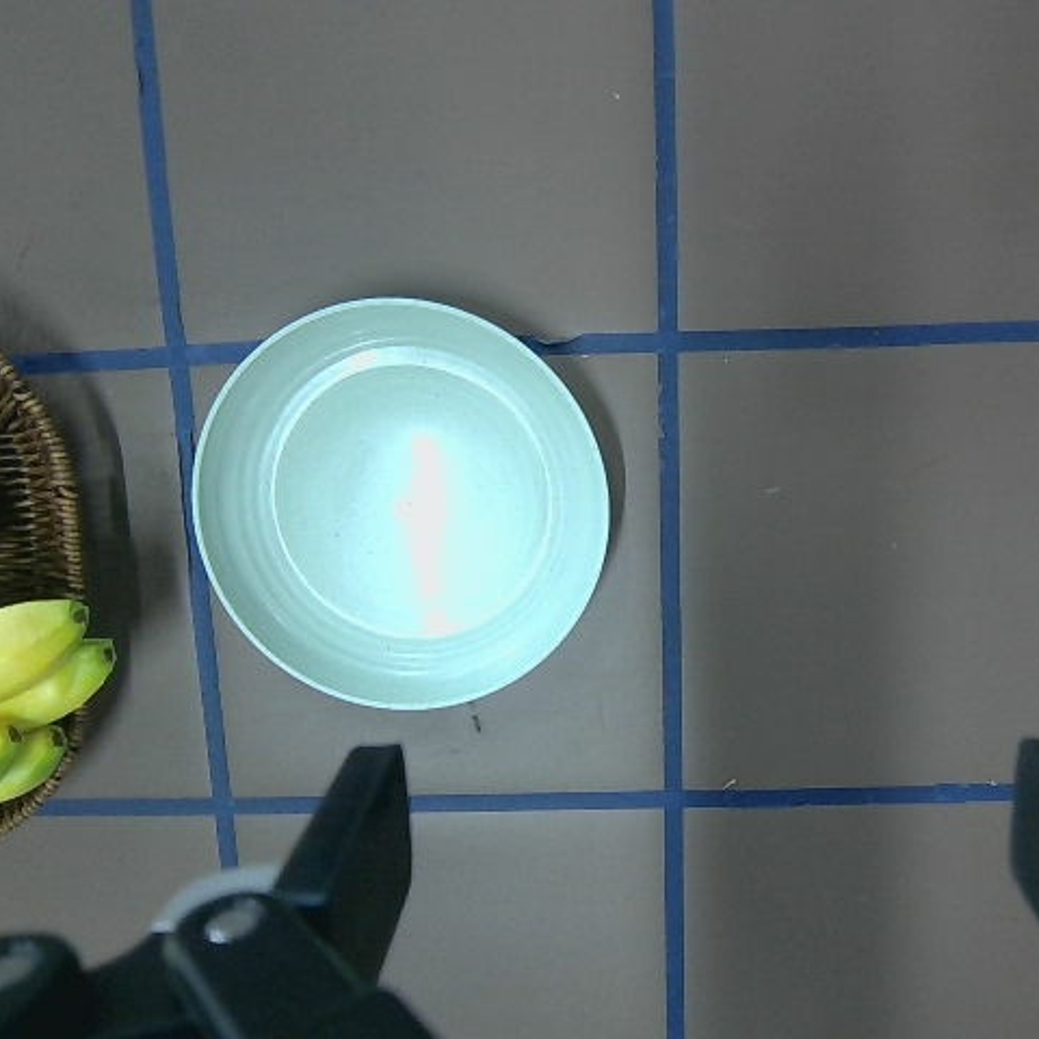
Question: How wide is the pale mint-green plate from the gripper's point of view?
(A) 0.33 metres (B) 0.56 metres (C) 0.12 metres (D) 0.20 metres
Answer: D

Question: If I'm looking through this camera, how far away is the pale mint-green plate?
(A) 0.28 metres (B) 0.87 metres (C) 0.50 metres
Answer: C

